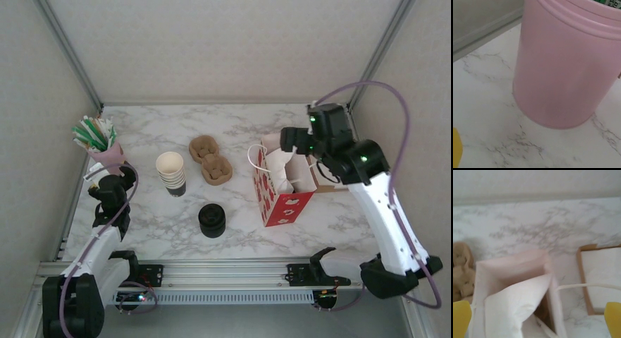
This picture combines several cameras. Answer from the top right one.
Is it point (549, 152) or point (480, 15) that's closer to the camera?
point (549, 152)
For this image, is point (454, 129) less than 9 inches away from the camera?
yes
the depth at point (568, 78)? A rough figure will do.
7 inches
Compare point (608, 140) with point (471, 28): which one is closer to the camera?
point (608, 140)
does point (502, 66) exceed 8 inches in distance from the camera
yes
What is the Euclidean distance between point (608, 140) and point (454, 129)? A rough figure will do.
8 inches
